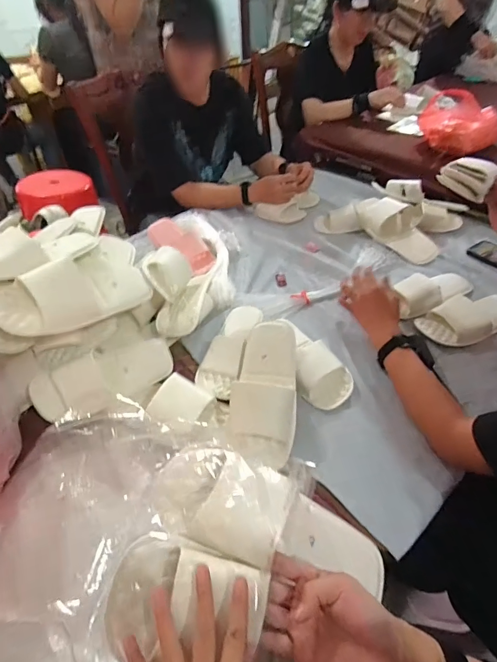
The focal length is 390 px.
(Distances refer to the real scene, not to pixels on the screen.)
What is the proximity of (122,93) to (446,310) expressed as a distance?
1284 mm

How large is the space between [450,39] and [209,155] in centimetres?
120.2

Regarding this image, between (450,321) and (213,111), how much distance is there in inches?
36.23

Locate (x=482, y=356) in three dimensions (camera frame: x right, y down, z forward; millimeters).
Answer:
(425, 47, 705)

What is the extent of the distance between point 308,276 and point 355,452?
43.3 cm

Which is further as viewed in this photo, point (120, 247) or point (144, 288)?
point (120, 247)

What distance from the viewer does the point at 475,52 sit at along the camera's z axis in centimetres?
158.1

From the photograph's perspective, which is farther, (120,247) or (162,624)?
(120,247)

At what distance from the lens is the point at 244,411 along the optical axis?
0.60m

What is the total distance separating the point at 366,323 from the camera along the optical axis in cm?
75.2

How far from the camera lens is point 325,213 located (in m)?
1.08

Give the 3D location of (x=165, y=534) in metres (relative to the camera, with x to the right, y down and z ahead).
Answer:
(-0.083, 0.204, 0.388)

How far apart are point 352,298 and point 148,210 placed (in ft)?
3.19

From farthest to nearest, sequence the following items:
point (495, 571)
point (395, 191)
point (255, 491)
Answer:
point (395, 191), point (495, 571), point (255, 491)

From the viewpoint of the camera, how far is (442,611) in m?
0.84

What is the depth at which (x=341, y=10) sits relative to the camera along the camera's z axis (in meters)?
1.34

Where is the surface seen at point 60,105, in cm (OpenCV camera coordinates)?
(-110.3, -132.4, 226.7)

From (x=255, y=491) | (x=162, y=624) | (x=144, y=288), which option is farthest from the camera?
(x=144, y=288)

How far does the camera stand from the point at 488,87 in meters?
1.60

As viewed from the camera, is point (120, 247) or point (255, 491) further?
point (120, 247)

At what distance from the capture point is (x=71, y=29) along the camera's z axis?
72.63 inches

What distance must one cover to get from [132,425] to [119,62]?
4.866ft

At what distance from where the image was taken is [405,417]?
658mm
